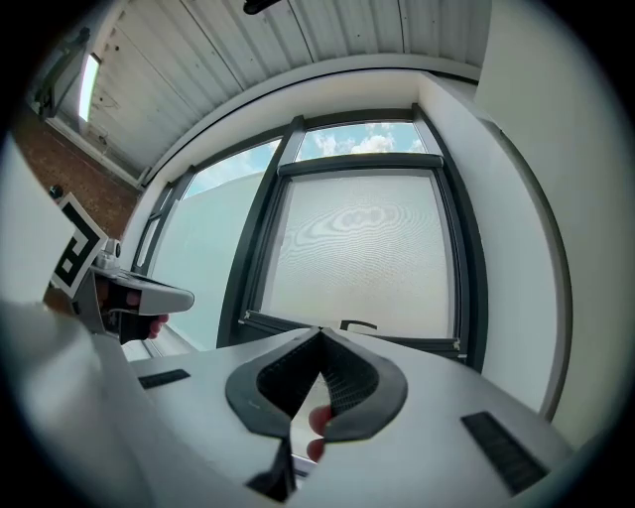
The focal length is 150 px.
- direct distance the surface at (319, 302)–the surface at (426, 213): 58.9 cm
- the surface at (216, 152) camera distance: 132.9 cm
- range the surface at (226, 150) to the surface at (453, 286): 215.6 cm
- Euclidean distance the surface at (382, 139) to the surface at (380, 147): 10.1 cm
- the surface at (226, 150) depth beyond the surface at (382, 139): 49.6 cm
